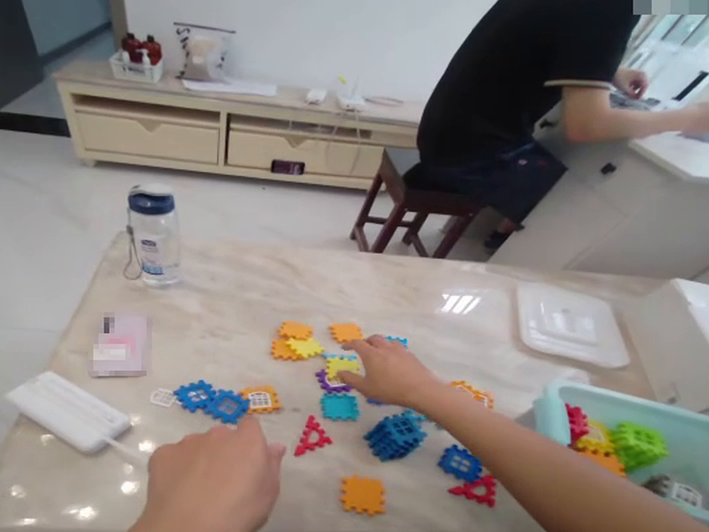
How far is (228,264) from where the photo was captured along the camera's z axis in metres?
0.810

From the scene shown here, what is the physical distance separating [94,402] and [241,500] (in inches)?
13.72

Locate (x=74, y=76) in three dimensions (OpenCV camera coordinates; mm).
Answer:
(-1002, -886, 1554)

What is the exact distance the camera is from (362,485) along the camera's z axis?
0.466 meters

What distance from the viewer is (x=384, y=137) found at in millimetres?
2061

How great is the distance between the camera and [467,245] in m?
1.962

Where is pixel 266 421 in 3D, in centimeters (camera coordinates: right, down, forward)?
(-11.5, 27.3, 51.5)

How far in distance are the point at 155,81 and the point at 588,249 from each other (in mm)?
1631

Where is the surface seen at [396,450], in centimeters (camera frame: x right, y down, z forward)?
(5.6, 31.1, 50.9)

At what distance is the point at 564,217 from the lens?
1.328 metres

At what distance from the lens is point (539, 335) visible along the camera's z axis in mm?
840

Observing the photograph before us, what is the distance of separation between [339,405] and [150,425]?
26.0 cm

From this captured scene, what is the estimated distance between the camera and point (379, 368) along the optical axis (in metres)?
0.484

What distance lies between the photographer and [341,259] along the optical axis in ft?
3.007

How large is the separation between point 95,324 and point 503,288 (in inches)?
31.47

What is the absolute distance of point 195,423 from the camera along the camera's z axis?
47.8 cm

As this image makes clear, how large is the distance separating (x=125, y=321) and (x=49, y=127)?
2.467 metres

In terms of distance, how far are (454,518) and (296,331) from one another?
1.293 feet
